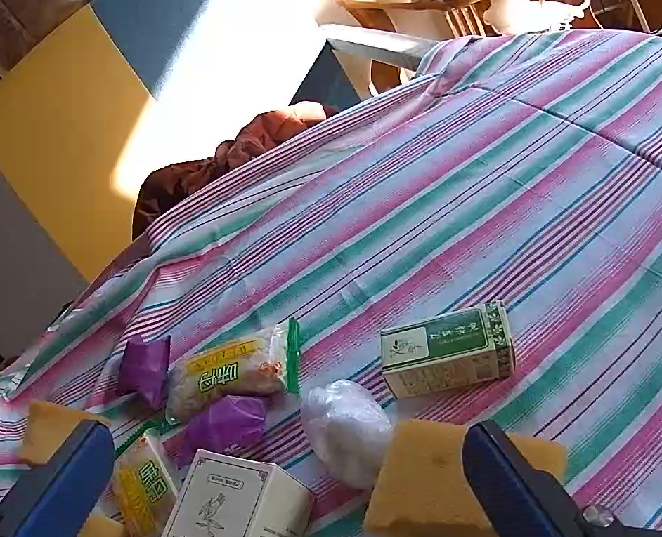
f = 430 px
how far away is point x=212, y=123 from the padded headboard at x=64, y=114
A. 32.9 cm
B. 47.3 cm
A
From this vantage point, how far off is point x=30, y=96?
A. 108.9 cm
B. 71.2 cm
B
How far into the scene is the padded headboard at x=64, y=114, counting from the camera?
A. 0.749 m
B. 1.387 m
A
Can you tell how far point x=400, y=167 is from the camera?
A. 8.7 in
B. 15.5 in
B
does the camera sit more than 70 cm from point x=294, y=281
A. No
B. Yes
A
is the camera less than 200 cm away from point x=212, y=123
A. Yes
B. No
A
